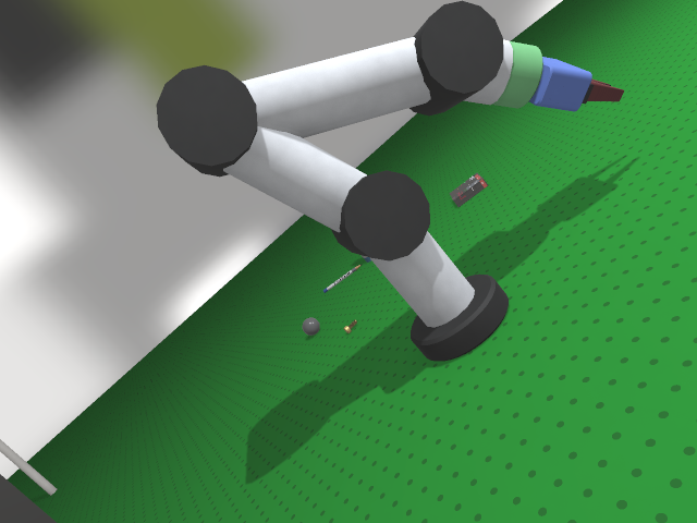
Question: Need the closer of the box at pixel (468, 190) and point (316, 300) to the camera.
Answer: box at pixel (468, 190)

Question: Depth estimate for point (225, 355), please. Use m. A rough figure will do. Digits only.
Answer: 1.61

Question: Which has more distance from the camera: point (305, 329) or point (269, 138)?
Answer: point (305, 329)

